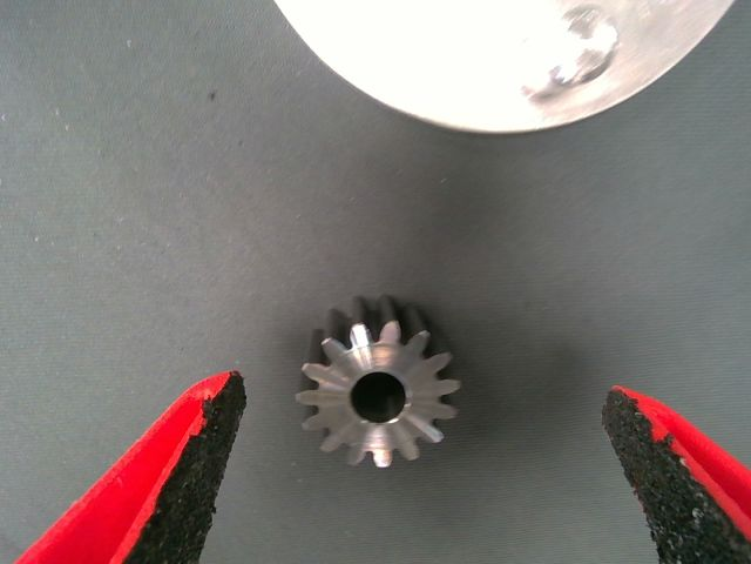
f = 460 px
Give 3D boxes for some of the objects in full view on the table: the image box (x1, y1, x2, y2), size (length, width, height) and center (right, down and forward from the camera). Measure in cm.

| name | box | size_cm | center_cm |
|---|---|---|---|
| metal gear | [296, 296, 460, 468] | [3.9, 3.9, 2.4] | [0.0, 2.6, 12.7] |

